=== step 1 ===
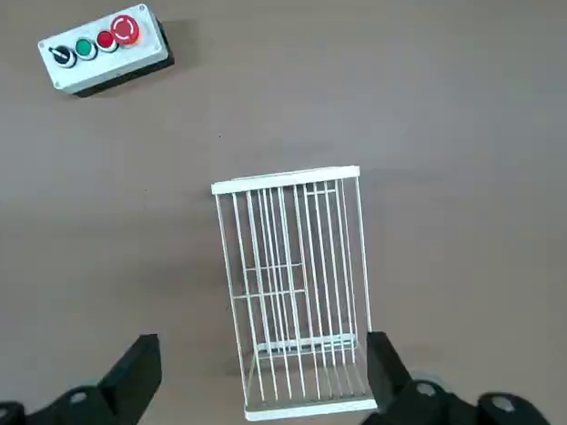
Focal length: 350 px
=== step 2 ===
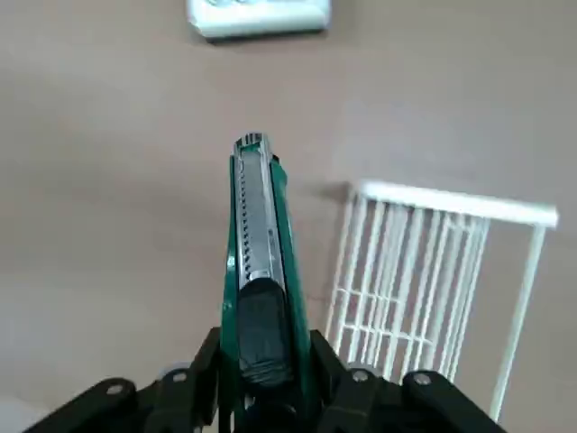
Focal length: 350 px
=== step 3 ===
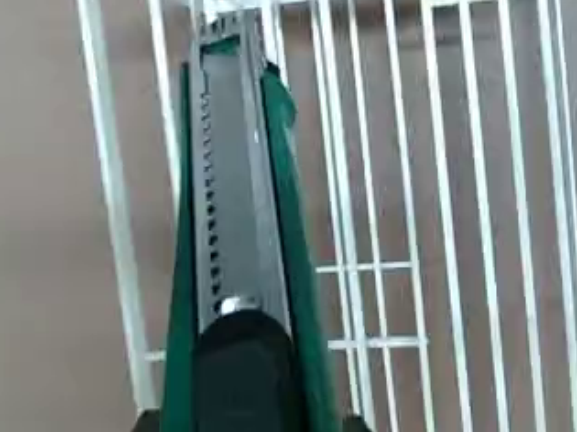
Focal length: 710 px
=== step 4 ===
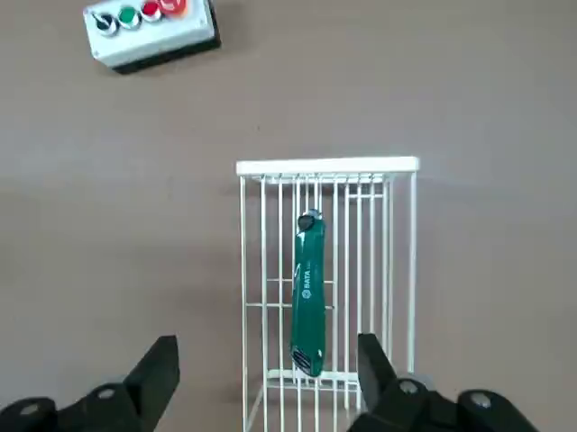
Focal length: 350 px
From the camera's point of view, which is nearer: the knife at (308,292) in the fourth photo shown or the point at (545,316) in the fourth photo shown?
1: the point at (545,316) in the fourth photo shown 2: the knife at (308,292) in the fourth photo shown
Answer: 2
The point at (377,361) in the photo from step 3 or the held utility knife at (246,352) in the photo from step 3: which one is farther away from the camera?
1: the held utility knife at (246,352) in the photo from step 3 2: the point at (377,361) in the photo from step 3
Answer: 2
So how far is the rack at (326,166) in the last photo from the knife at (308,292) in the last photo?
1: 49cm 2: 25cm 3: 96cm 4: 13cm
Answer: 4
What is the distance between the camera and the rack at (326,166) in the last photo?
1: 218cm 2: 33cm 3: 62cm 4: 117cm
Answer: 2
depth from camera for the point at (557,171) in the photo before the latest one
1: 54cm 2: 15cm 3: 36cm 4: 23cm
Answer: 3
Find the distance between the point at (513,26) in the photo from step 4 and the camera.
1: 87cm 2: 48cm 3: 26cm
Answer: 2
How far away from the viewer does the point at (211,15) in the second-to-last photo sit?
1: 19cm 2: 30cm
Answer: 2
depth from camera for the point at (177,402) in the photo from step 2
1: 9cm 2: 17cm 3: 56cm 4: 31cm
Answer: 1
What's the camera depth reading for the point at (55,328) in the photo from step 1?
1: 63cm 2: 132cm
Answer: 1
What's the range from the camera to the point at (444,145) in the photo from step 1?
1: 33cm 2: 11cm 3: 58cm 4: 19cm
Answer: 3
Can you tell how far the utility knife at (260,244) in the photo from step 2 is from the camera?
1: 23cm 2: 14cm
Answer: 2
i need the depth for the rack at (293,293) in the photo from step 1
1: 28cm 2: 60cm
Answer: 2
